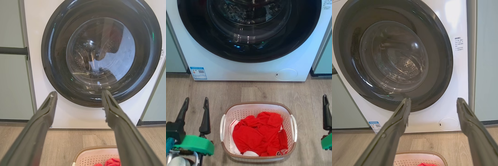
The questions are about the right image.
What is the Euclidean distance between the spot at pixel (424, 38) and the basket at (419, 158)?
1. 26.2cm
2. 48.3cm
2
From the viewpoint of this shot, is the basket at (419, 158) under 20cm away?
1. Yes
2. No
2
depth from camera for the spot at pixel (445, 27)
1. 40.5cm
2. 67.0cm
1
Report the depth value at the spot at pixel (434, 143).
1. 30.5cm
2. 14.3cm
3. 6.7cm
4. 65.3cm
4
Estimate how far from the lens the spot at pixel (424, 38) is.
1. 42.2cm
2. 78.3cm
1
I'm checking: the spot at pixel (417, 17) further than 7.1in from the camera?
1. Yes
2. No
1
